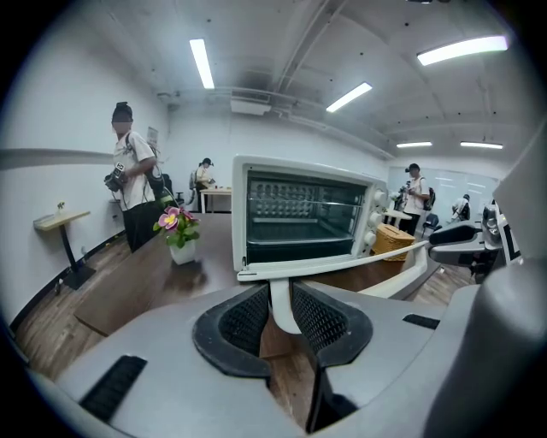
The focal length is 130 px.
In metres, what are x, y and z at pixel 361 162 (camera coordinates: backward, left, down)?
(-4.097, -3.070, -2.041)

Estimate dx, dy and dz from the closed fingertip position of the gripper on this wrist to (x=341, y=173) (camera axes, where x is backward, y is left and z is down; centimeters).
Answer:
(-16.0, -13.7, -15.6)

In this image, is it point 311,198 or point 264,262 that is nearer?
point 264,262

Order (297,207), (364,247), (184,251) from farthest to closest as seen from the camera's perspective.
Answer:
(297,207)
(364,247)
(184,251)

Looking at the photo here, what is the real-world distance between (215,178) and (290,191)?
348.6 centimetres

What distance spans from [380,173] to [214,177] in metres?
6.224

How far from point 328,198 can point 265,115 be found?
3949 mm

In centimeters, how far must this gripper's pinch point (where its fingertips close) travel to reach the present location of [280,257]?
21.2

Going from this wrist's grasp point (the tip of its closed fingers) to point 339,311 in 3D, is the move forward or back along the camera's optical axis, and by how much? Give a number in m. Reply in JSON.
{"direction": "back", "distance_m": 0.051}

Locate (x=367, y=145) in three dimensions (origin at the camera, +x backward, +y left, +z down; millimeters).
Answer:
(-3791, -3229, -2624)

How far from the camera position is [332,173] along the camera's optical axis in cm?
26.6

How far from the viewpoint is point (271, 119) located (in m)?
3.199

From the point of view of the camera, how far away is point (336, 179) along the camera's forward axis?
0.276 metres

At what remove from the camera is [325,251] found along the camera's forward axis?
0.351 m

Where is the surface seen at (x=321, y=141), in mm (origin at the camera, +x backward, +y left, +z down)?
(-3654, -1392, -2436)

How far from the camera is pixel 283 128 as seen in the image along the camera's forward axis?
131.62 inches

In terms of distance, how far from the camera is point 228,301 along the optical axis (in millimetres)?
72

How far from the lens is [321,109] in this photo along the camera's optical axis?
297.1cm

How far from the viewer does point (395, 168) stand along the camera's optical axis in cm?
406.5

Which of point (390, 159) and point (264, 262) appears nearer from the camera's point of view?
point (264, 262)

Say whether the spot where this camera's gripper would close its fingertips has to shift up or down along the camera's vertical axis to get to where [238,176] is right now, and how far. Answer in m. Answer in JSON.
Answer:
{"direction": "up", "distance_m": 0.128}

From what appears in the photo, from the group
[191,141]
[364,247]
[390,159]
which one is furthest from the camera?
[390,159]

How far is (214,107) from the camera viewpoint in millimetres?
2748

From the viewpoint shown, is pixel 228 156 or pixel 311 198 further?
pixel 228 156

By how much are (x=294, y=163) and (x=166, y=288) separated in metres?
0.379

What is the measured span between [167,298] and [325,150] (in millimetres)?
4597

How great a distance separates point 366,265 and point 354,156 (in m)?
4.956
